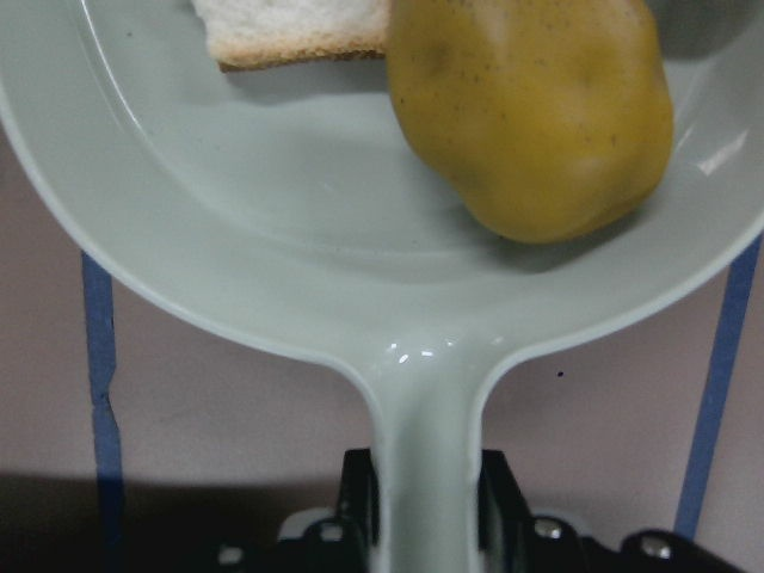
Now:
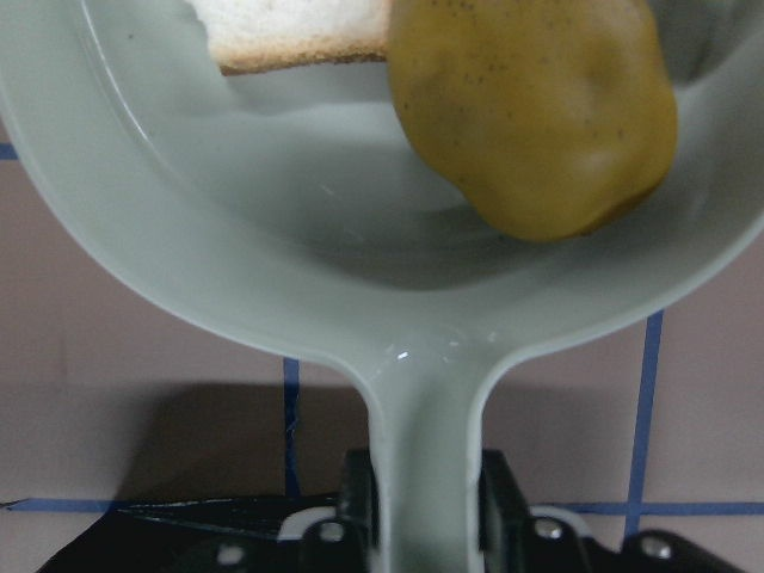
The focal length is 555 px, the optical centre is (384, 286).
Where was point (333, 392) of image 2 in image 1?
[183, 489]
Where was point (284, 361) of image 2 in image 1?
[99, 438]
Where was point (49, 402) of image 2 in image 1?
out of view
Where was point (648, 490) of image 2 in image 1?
out of view
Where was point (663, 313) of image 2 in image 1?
[729, 381]
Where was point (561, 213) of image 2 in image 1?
moved
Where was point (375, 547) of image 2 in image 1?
moved
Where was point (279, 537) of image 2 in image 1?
on the gripper
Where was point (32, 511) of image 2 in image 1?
out of view
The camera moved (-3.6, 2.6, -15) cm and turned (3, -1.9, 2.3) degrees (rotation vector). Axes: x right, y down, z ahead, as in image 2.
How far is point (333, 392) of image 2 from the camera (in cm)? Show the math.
Same point in image 1: (183, 489)
Lens distortion: small
Corrected for the turn = (183, 489) rotated by (-3, 1.9, -2.3) degrees = (209, 528)
Parallax in y = 528 - 392 = 136 px
Pixels from centre = 528 - 286 = 242 px
Depth = (focal length * move down - pixels from centre * move ahead) / parallax = (555 * 2.6 - 242 * (-15)) / 136 = (1443 - (-3630)) / 136 = 5073 / 136 = 37.3 cm
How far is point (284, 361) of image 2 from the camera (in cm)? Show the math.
Same point in image 1: (99, 438)
Lens distortion: small
Corrected for the turn = (99, 438) rotated by (-3, 1.9, -2.3) degrees = (124, 478)
Parallax in x = 124 - 284 = -160 px
Pixels from centre = 124 - 384 = -260 px
Depth = (focal length * move right - pixels from centre * move ahead) / parallax = (555 * (-3.6) - (-260) * (-15)) / (-160) = (-1998 - 3900) / (-160) = -5898 / (-160) = 36.9 cm
